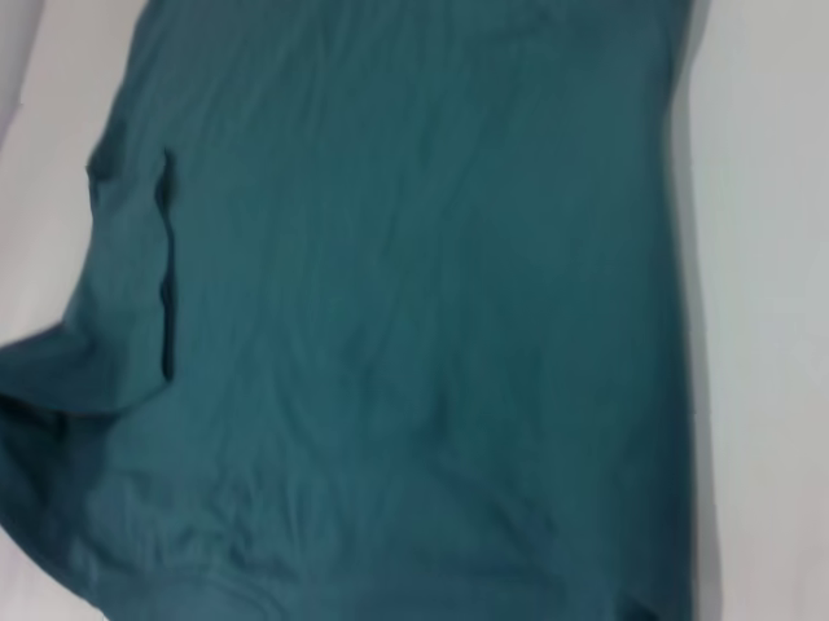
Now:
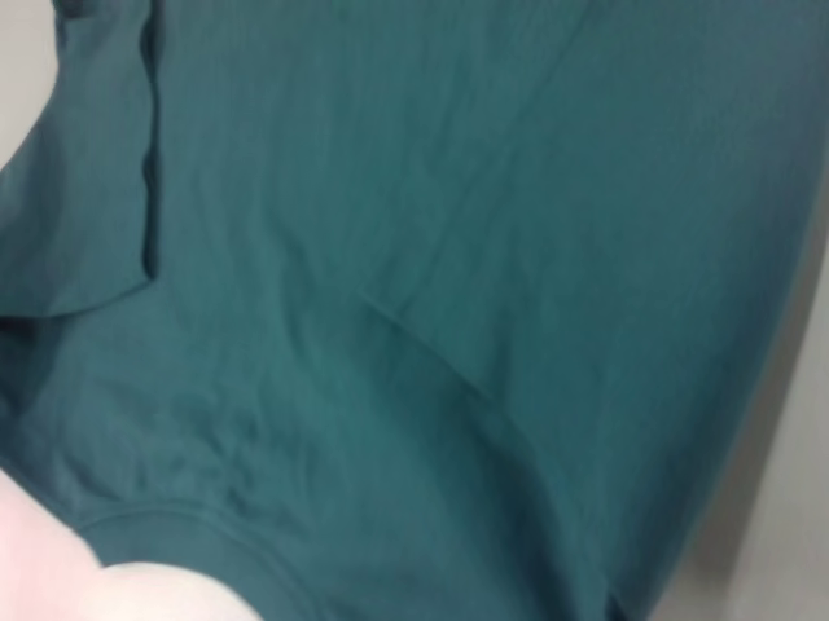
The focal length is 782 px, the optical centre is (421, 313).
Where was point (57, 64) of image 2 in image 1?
[92, 218]
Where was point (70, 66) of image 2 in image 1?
[100, 220]
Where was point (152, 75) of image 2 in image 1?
[168, 220]
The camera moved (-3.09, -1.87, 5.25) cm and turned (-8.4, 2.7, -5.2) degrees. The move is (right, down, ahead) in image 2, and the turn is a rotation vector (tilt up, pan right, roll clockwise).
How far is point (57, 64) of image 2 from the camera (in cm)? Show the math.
Same point in image 1: (92, 218)
Lens distortion: small
With the camera's turn undone = (92, 218) rotated by (8.4, -2.7, 5.2) degrees = (52, 62)
Shift in x = 52 - 57 = -5 px, too small to triangulate
Estimated depth ≈ 55.2 cm
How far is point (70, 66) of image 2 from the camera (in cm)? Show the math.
Same point in image 1: (100, 220)
Lens distortion: small
With the camera's turn undone = (100, 220) rotated by (8.4, -2.7, 5.2) degrees = (61, 65)
Shift in x = 61 - 70 = -9 px, too small to triangulate
Estimated depth ≈ 52.8 cm
